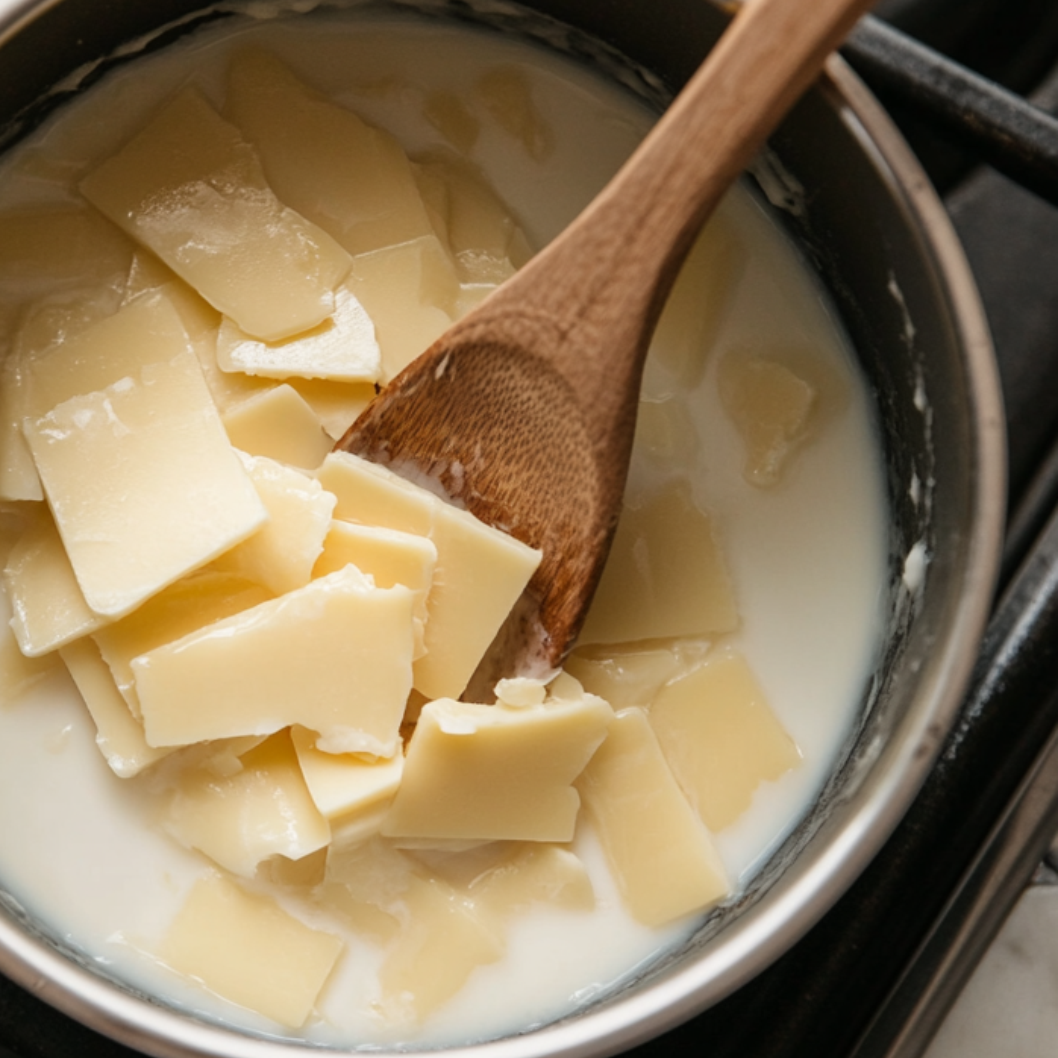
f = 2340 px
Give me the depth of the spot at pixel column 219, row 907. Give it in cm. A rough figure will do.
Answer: Roughly 35 cm.
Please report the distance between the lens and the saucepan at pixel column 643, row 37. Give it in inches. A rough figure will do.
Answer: 14 in.
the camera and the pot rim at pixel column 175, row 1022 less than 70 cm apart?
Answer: yes
